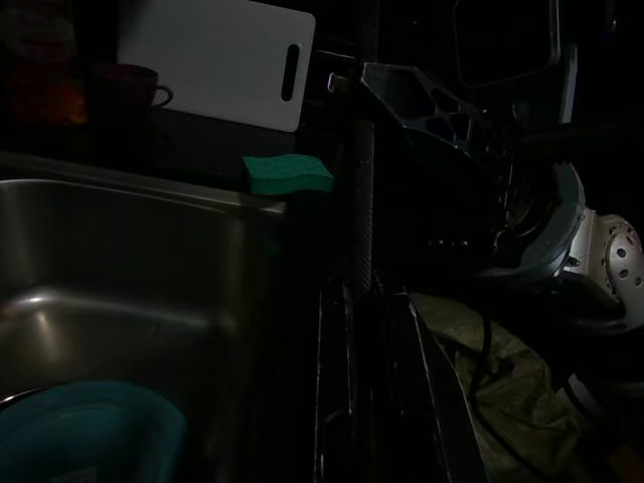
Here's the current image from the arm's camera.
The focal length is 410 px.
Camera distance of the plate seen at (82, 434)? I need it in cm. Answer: 37.5 cm
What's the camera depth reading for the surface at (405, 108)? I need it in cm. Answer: 10.8 cm
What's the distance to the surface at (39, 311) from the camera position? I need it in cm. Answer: 53.5 cm
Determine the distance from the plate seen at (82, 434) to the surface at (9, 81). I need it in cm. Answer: 45.4 cm
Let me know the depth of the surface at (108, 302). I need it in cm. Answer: 55.9 cm
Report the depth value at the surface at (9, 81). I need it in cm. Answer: 52.8 cm
